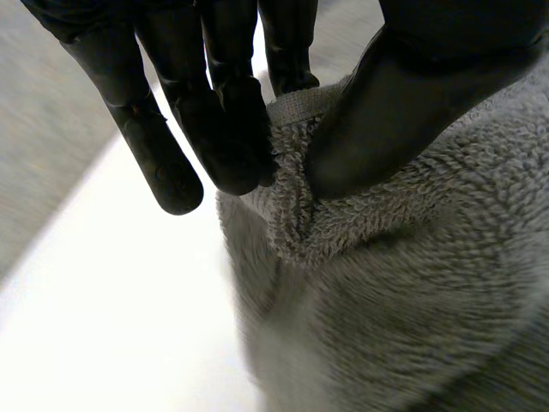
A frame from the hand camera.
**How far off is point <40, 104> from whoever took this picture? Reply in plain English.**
From the viewpoint of this photo, point <40, 104> is 51.0 centimetres away.

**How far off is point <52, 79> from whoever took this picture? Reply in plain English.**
From the viewpoint of this photo, point <52, 79> is 51.3 centimetres away.

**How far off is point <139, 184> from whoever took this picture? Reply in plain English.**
From the viewpoint of this photo, point <139, 184> is 44.1 centimetres away.

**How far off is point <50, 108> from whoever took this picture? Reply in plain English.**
From the viewpoint of this photo, point <50, 108> is 51.8 centimetres away.

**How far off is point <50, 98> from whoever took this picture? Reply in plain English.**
From the viewpoint of this photo, point <50, 98> is 51.6 centimetres away.

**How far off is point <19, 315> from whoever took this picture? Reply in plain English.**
From the viewpoint of this photo, point <19, 315> is 42.6 centimetres away.

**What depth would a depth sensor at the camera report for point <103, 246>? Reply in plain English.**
From the lens, point <103, 246> is about 40.5 centimetres away.

